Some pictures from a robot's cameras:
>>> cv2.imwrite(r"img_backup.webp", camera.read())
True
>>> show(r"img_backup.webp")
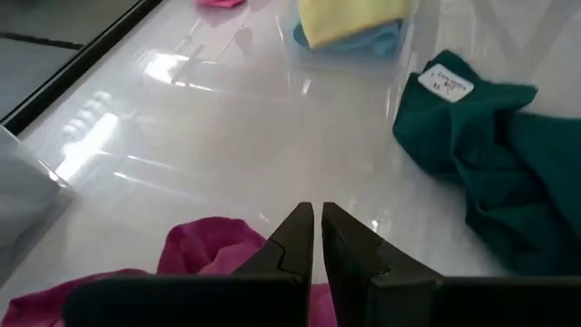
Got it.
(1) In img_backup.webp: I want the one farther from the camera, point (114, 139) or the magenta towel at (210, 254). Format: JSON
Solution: {"answer": "point (114, 139)"}
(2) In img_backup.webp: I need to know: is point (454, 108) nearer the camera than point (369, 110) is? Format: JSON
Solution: {"answer": true}
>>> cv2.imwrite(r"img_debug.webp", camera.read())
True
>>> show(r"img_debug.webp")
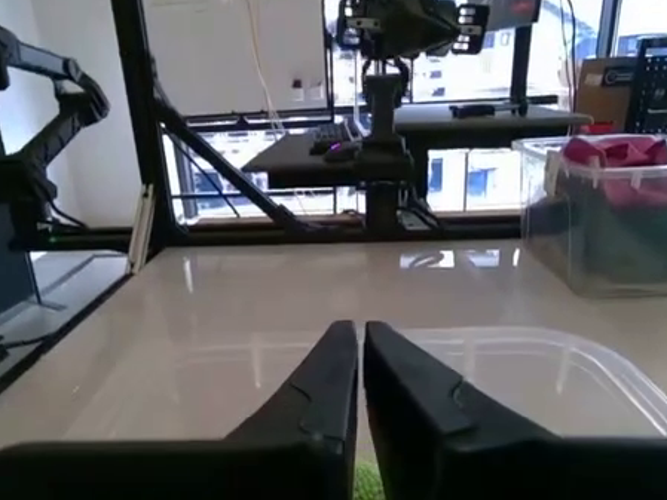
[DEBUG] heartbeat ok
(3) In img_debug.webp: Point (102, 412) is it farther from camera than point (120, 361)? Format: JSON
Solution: {"answer": false}
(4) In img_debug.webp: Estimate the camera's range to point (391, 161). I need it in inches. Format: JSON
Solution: {"answer_in": 28.3}
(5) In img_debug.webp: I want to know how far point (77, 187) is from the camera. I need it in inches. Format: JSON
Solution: {"answer_in": 140.7}
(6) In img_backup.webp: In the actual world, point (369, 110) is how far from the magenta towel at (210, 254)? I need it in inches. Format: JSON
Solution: {"answer_in": 9.2}
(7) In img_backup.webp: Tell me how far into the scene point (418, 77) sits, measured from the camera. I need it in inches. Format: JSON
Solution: {"answer_in": 13.1}
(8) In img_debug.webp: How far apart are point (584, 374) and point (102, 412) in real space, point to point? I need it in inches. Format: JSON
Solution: {"answer_in": 16.1}
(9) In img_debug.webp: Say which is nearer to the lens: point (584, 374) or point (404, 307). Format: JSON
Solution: {"answer": "point (584, 374)"}
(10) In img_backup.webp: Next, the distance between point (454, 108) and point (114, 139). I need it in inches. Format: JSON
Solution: {"answer_in": 14.6}
